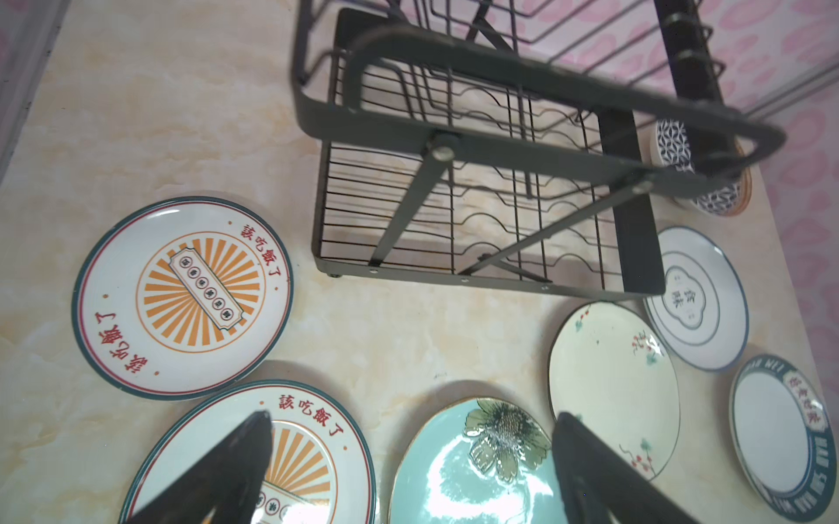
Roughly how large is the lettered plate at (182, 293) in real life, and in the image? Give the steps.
True span ≈ 17.9 cm
Edge pixels: (146, 207), (218, 389)
Span in pixels = √((218 - 146)² + (389 - 207)²) = 196 px
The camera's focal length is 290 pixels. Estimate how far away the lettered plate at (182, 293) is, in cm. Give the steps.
Distance = focal length · true span / span in pixels = 290 · 17.9 / 196 = 26.5 cm
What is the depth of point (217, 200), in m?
0.301
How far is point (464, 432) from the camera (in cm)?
31.8
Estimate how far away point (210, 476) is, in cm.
6.8
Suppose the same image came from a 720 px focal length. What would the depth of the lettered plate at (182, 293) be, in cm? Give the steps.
Distance = focal length · true span / span in pixels = 720 · 17.9 / 196 = 65.8 cm
